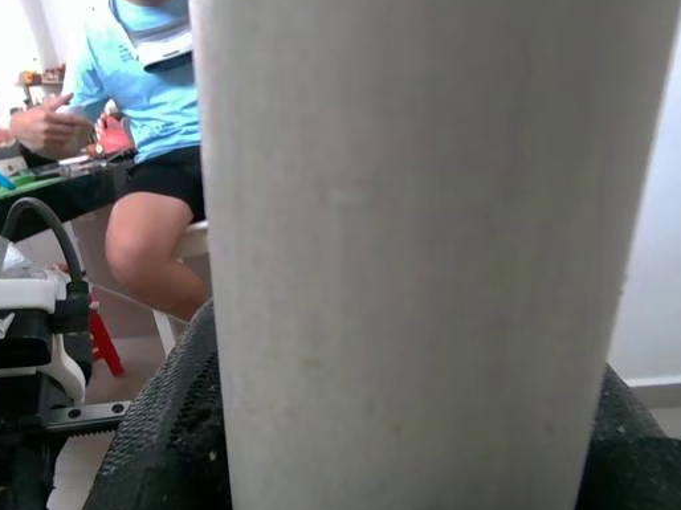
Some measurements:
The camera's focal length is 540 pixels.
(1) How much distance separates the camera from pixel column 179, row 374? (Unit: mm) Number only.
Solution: 70
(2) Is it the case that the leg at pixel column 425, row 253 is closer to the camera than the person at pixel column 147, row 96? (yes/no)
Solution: yes
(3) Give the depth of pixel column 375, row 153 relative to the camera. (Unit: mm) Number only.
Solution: 49
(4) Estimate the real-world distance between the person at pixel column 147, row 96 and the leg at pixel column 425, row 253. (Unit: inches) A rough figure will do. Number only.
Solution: 48
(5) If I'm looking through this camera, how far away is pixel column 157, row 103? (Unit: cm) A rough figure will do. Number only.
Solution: 115
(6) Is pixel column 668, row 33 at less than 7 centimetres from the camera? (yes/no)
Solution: yes
